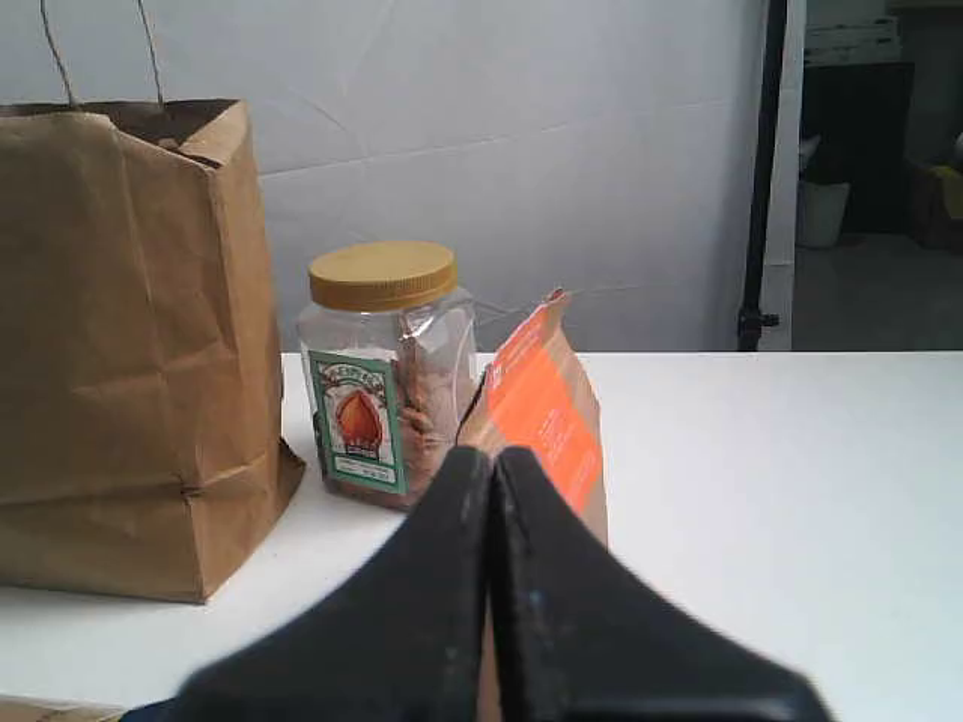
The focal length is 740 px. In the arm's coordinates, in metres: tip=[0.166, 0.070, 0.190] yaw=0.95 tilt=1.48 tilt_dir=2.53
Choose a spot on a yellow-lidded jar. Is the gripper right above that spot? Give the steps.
Yellow-lidded jar: at (384, 375)
Going straight down, the gripper lands: below the image
Gap right in the image ≈ -0.066 m
Gap up in the image ≈ 0.311 m
Image right, in the arm's axes = (cos(yaw), sin(yaw)) = (cos(0.95), sin(0.95)) = (0.582, 0.813)
Image up, in the arm's axes = (-sin(yaw), cos(yaw)) = (-0.813, 0.582)
Move = gap right * image right + gap up * image up = -0.066 * (0.582, 0.813) + 0.311 * (-0.813, 0.582) = (-0.291, 0.127) m
New position = tip + move = (0.166, 0.070) + (-0.291, 0.127) = (-0.125, 0.197) m
Distance to move = sqrt((-0.291)^2 + 0.127^2) = 0.318 m
Lined up (within 0.02 m)? 0.318 >= 0.02, so no
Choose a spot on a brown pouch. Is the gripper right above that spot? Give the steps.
Brown pouch: at (545, 412)
Going straight down, the gripper lands: below the image
Gap right in the image ≈ 0.024 m
Gap up in the image ≈ 0.184 m
Image right, in the arm's axes = (cos(yaw), sin(yaw)) = (cos(0.95), sin(0.95)) = (0.582, 0.813)
Image up, in the arm's axes = (-sin(yaw), cos(yaw)) = (-0.813, 0.582)
Move = gap right * image right + gap up * image up = 0.024 * (0.582, 0.813) + 0.184 * (-0.813, 0.582) = (-0.136, 0.127) m
New position = tip + move = (0.166, 0.070) + (-0.136, 0.127) = (0.030, 0.197) m
Distance to move = sqrt((-0.136)^2 + 0.127^2) = 0.186 m
Lined up (within 0.02 m)? 0.186 >= 0.02, so no
